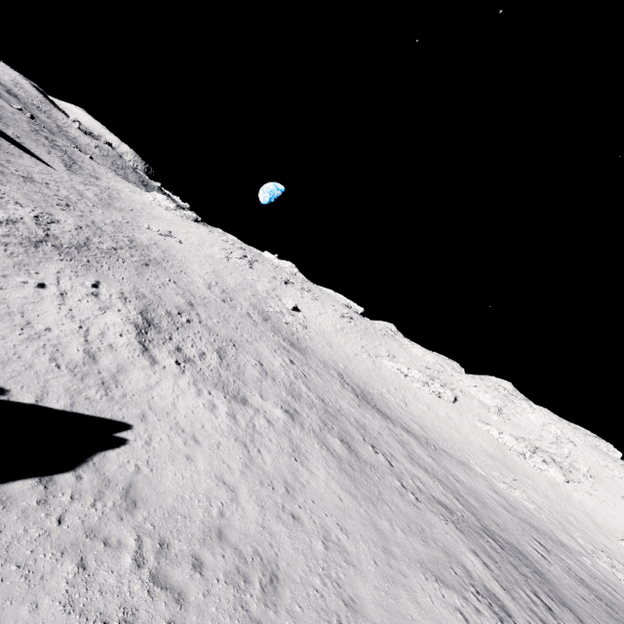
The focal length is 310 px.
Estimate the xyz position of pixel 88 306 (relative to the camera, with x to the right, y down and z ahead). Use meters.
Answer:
(-11.99, -0.29, 16.72)

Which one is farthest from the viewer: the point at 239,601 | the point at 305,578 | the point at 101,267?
the point at 101,267

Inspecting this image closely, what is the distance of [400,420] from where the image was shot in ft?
113

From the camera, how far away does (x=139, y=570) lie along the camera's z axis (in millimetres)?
6645

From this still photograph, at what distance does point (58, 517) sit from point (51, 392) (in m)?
5.10

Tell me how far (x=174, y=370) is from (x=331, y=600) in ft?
39.1

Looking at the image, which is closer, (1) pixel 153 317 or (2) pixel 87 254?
(1) pixel 153 317

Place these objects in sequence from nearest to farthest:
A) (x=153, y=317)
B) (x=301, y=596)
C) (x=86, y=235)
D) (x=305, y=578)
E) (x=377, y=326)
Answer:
(x=301, y=596), (x=305, y=578), (x=153, y=317), (x=86, y=235), (x=377, y=326)

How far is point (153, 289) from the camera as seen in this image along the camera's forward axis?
24.3 meters

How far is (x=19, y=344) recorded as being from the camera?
37.9ft

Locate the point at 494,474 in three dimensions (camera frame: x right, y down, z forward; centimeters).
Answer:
(2018, 1792, 3444)

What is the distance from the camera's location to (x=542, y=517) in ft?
99.0

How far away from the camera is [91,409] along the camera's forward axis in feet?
35.2

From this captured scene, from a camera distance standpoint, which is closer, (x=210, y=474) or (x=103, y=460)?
(x=103, y=460)

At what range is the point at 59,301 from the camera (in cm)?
1558

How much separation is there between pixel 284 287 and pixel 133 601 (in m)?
49.5

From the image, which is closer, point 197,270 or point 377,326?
point 197,270

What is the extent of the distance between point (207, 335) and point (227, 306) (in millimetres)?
11196

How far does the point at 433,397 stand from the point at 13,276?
160 ft

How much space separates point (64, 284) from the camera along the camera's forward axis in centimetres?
1727

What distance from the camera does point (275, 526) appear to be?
9977 millimetres

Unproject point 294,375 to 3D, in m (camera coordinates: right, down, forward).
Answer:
(-1.39, 5.22, 25.48)

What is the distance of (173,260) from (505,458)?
48266mm
